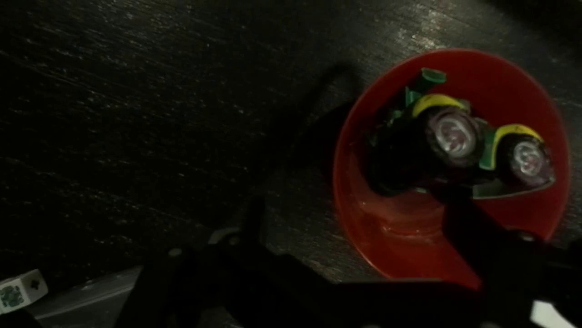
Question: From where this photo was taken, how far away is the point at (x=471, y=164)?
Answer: 13.9 cm.

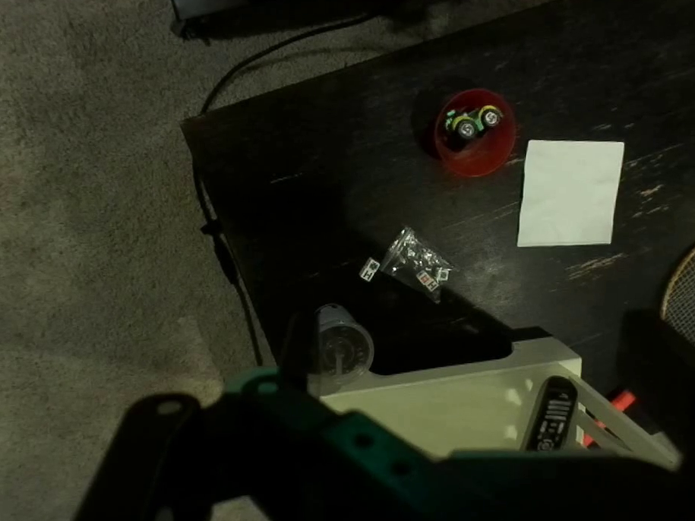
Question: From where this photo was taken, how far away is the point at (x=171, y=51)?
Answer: 114.7 cm.

